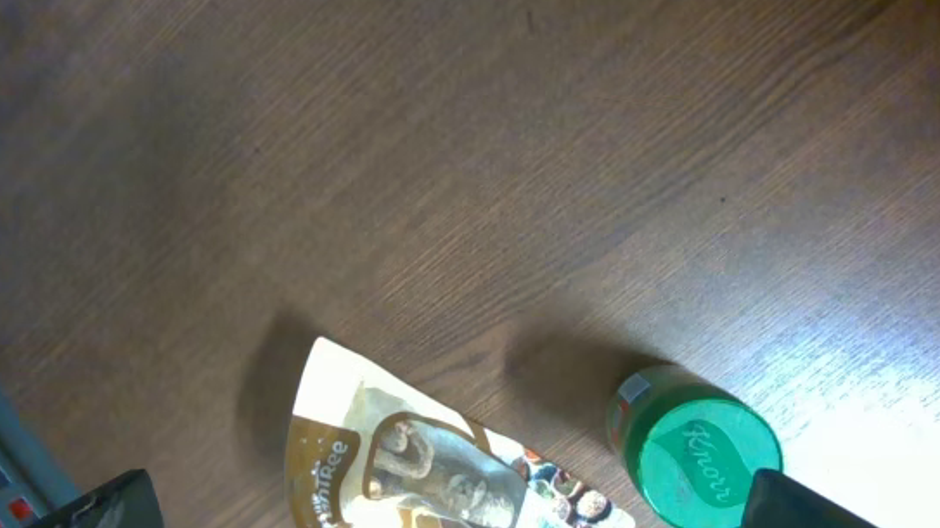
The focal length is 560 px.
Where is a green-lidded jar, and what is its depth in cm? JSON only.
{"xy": [695, 444], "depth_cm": 25.4}
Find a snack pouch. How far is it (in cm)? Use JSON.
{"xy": [411, 478], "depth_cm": 31.4}
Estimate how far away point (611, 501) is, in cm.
34.1
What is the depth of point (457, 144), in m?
0.336
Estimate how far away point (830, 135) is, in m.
0.319
